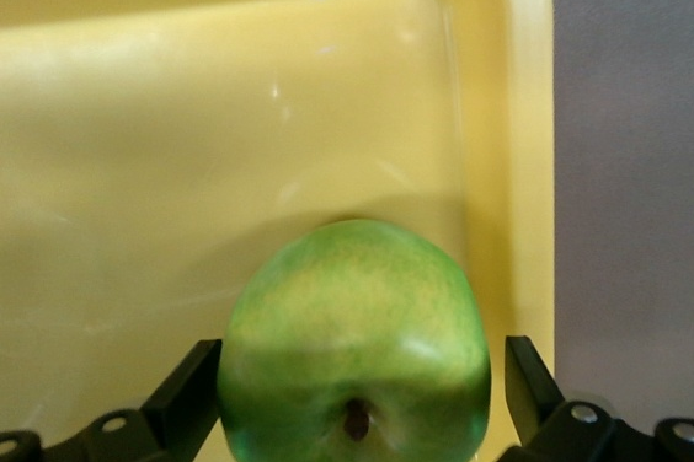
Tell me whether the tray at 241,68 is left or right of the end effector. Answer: left
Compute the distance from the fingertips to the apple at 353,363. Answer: 5.3 cm
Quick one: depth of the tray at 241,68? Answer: 15.4 cm
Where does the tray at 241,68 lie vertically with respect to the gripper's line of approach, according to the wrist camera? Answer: 9.5 cm up
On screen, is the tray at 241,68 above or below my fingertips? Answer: above
